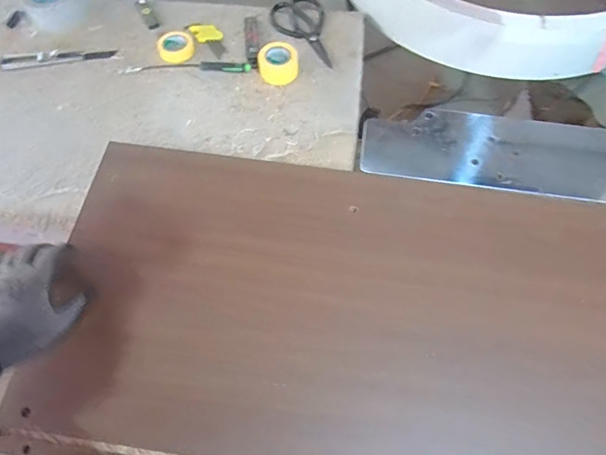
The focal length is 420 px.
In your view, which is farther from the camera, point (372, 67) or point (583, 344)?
point (372, 67)

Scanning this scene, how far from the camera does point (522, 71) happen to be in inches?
28.23

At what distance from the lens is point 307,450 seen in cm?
47.6

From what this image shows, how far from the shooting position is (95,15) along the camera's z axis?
0.810 meters

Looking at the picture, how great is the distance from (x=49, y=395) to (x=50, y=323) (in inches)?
3.76

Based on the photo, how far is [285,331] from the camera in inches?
21.05

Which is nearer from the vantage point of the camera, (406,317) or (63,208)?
(406,317)

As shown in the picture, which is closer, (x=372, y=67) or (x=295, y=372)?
(x=295, y=372)

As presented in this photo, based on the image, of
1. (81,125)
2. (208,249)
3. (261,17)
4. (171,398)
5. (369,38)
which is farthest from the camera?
(369,38)

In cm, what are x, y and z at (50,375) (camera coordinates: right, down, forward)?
(-30.4, 17.8, 51.0)

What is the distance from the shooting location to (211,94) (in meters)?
0.716

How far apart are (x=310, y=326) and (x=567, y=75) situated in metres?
0.610

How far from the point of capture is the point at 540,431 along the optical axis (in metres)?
0.480

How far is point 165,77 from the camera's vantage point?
29.27 inches

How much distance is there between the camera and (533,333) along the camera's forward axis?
1.714 feet

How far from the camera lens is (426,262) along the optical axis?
552mm

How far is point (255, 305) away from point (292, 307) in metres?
0.047

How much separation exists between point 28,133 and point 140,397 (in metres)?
0.486

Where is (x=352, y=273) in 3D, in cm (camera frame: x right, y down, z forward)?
(6.5, 6.0, 55.7)

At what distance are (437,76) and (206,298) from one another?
1684 mm

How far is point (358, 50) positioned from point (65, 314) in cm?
62.6

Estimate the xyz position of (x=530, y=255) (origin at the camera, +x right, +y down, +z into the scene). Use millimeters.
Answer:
(302, 38, 562)

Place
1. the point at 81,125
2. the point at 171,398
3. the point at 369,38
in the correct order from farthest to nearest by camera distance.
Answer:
1. the point at 369,38
2. the point at 81,125
3. the point at 171,398
